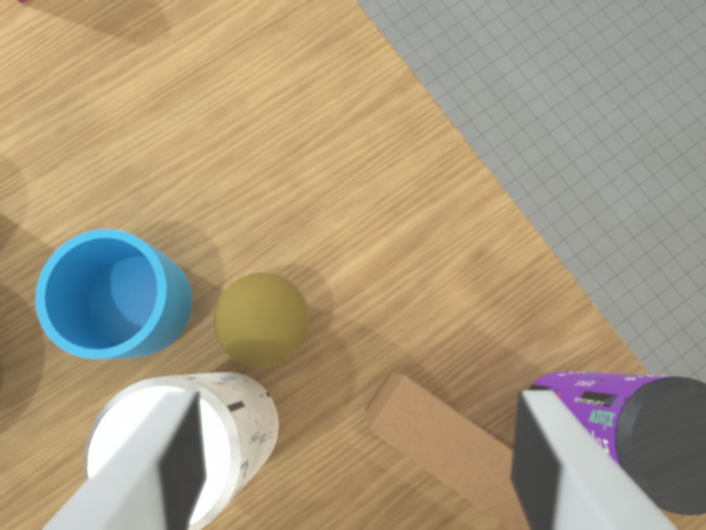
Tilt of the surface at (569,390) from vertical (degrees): 0
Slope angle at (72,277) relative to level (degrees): 89
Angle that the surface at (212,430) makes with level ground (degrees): 0
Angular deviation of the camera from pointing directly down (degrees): 10
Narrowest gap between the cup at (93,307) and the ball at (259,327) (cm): 2.2
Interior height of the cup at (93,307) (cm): 5.0
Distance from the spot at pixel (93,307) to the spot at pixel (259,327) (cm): 12.7
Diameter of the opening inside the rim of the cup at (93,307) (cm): 6.2
